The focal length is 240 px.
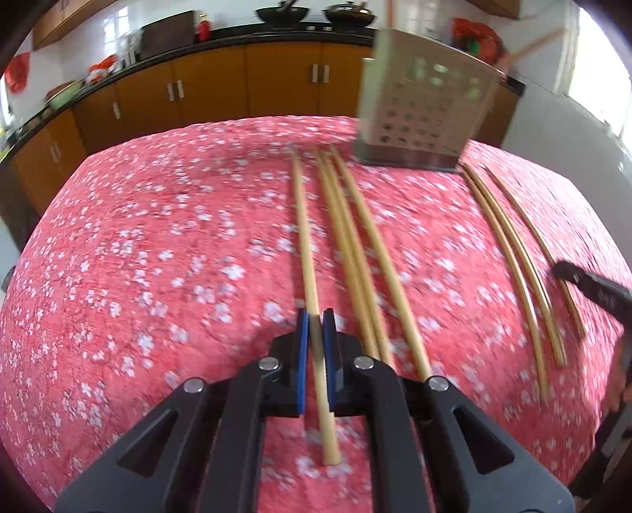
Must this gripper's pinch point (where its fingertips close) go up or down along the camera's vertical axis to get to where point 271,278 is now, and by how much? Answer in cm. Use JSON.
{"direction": "up", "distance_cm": 2.3}

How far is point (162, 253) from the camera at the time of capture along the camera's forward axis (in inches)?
5.79

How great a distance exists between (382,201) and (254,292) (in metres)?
0.125

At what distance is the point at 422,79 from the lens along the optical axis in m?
0.150

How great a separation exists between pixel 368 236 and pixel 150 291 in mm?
153

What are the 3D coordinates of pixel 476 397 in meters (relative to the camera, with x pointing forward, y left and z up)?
(0.099, -0.093, -0.080)

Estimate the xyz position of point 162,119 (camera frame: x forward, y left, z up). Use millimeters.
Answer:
(967, 827, 753)

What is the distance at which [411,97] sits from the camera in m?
0.168

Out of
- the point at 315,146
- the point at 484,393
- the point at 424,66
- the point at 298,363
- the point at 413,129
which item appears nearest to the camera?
the point at 298,363

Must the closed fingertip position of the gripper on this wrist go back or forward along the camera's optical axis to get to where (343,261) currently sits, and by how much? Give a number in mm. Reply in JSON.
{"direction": "forward", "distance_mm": 21}

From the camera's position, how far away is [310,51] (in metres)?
0.856

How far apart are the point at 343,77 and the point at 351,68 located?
6.6cm

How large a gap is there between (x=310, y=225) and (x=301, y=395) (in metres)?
0.122

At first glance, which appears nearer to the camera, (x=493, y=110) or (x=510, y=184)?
(x=510, y=184)

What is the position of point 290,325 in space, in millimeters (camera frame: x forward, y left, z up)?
(125, 13, -36)

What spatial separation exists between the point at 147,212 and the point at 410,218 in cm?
22.3

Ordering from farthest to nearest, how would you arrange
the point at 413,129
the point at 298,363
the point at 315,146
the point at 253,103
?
the point at 253,103 > the point at 315,146 > the point at 413,129 > the point at 298,363

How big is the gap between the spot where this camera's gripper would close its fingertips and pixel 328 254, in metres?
0.046

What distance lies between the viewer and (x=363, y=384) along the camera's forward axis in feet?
0.235

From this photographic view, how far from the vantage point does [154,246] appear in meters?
0.150

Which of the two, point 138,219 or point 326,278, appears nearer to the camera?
point 326,278

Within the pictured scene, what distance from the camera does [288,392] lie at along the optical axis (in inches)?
2.69

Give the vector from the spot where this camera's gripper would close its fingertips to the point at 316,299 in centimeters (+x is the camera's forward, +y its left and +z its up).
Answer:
(0.3, -0.1, 1.2)

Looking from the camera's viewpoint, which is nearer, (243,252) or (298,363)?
(298,363)

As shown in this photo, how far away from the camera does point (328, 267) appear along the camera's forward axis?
14.9 centimetres

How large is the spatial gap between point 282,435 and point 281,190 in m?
0.173

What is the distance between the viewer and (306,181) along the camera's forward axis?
0.203 metres
